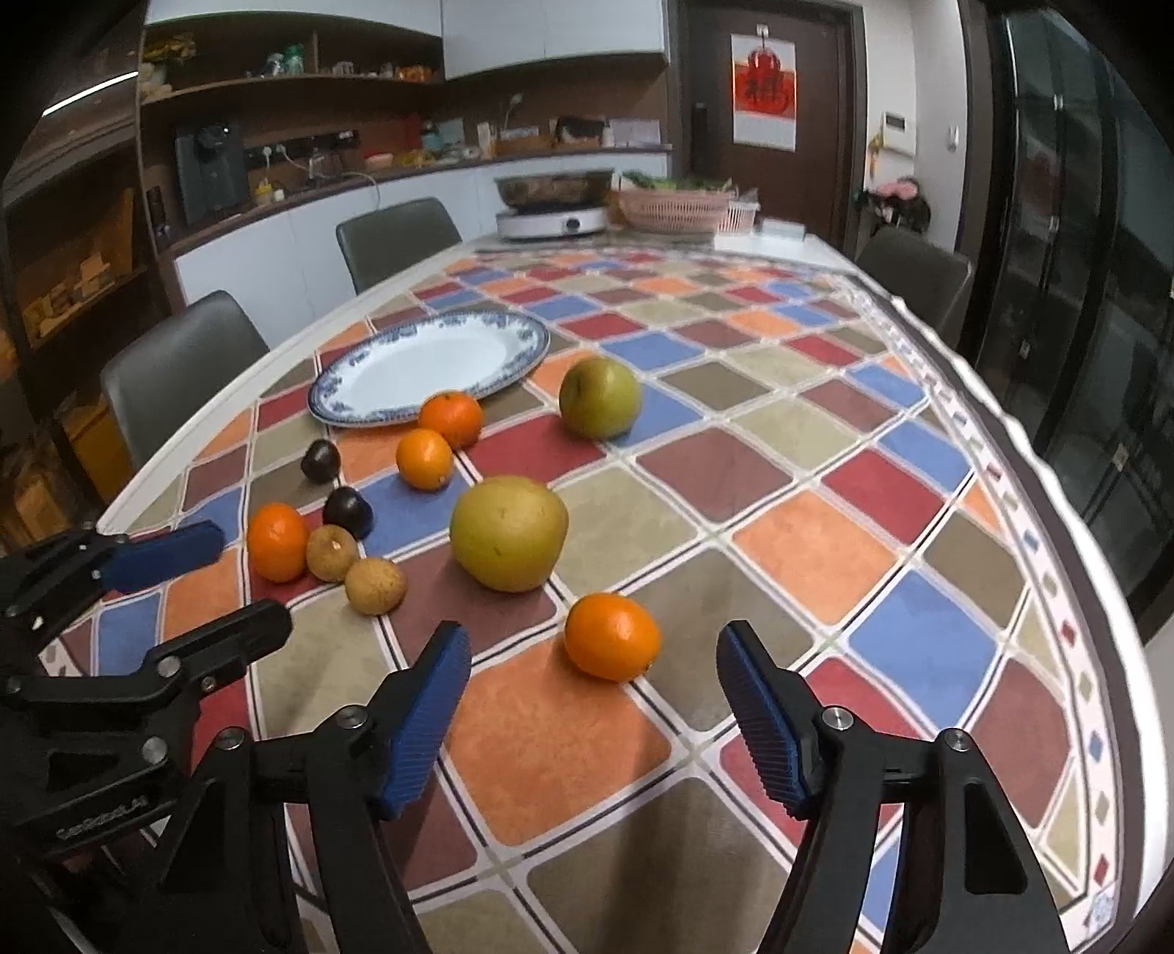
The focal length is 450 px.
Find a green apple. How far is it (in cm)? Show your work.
Pixel: (601, 395)
Edges: (559, 398), (642, 398)
Size in the image = 642 − 559 = 83 px
True size ≈ 4.8 cm
Depth = focal length × true size ÷ size in the image = 450 × 4.8 ÷ 83 = 26.0 cm
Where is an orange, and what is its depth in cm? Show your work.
Pixel: (609, 634)
Edges: (566, 623), (659, 650)
Size in the image = √((659 − 566)² + (650 − 623)²) = 97 px
True size ≈ 3.3 cm
Depth = focal length × true size ÷ size in the image = 450 × 3.3 ÷ 97 = 15.3 cm
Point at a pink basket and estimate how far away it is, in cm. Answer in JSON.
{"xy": [650, 210], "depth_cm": 70.0}
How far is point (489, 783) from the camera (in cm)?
13.1
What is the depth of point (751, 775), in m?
0.13
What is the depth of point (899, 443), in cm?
26.3
